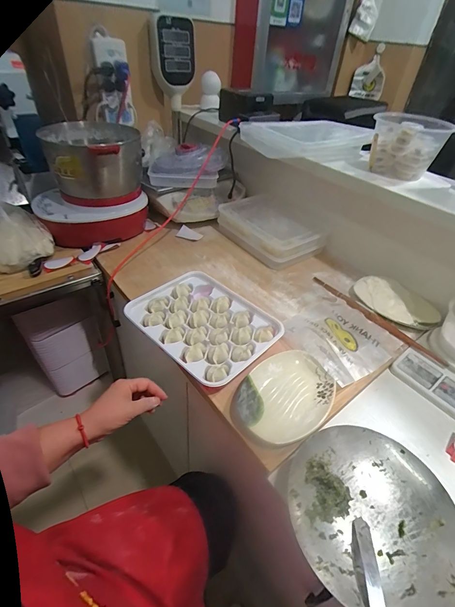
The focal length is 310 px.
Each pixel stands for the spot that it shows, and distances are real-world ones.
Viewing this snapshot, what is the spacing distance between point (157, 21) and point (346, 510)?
4.035 ft

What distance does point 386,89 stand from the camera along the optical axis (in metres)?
1.837

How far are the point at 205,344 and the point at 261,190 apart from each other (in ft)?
2.425

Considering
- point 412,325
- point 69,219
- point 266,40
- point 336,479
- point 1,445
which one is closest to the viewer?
point 1,445

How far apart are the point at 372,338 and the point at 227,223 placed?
0.540m

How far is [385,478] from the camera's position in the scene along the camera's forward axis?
466 millimetres

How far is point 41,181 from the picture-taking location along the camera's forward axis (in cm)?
89.8

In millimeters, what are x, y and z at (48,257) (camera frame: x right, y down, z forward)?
(-457, -117, 789)

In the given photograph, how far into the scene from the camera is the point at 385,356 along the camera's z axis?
623 millimetres

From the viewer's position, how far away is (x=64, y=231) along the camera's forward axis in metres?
0.810

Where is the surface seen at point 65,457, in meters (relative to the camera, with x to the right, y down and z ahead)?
(-0.232, 0.220, 0.442)

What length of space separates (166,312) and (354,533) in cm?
48.2

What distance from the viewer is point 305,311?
2.367 ft

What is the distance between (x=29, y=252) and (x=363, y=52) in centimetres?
218.5

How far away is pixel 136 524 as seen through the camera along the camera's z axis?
1.704 ft

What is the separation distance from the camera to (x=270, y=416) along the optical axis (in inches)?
20.22

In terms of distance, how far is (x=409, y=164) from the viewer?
2.217 ft

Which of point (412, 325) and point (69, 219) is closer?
point (412, 325)

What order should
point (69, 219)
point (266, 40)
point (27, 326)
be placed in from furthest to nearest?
1. point (266, 40)
2. point (27, 326)
3. point (69, 219)

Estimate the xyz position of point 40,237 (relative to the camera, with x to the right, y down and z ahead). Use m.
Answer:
(-0.461, -0.162, 0.764)

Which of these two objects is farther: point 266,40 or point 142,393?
point 266,40

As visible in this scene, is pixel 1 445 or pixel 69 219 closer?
pixel 1 445

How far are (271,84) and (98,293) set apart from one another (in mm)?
1523
